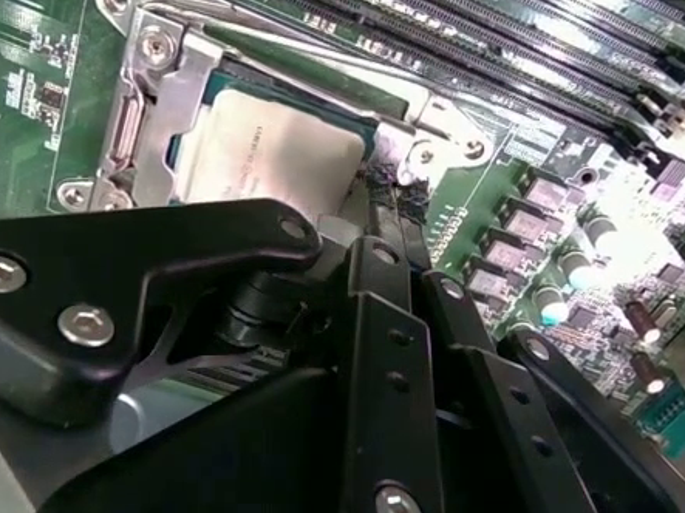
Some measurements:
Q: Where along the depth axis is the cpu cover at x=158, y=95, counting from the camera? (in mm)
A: Roughly 146 millimetres.
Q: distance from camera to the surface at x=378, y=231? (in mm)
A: Roughly 136 millimetres.
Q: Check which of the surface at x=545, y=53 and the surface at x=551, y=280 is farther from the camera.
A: The surface at x=551, y=280.
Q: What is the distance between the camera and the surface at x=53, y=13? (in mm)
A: Roughly 142 millimetres.
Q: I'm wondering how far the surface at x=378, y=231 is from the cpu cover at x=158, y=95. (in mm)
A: Roughly 62 millimetres.
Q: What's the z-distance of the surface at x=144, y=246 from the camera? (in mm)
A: Roughly 88 millimetres.
